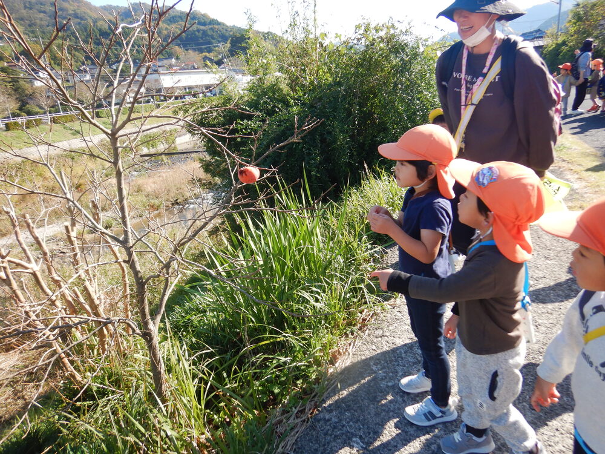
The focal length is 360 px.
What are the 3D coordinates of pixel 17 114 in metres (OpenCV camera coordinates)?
(-17.96, -7.08, 22.78)

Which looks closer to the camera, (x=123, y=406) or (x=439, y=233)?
(x=439, y=233)

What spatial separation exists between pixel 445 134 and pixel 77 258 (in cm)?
288

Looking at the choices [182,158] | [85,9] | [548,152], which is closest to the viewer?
[548,152]

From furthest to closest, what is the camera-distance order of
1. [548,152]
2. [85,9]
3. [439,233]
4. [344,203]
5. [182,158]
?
[182,158] → [85,9] → [344,203] → [548,152] → [439,233]

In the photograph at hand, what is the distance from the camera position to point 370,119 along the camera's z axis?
6.18 metres

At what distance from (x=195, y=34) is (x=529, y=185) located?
5741cm

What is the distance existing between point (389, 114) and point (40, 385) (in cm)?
558

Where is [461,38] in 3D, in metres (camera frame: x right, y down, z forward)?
(1.02, -1.21, 2.32)

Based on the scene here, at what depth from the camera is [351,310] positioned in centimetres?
285

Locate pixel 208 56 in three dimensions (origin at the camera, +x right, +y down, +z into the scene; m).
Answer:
(-1.51, -2.73, 5.78)

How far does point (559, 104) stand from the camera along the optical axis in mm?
2178

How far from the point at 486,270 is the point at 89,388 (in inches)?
116

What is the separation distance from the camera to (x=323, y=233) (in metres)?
3.48

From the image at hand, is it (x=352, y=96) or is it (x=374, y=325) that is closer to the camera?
(x=374, y=325)

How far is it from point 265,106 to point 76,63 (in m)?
3.75

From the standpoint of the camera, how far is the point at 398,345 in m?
2.58

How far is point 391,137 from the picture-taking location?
5844mm

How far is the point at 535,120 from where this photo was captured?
6.74 feet

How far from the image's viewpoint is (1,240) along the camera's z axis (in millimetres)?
11305

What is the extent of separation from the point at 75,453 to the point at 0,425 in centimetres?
229

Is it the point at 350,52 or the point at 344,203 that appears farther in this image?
the point at 350,52

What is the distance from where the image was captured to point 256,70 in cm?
661
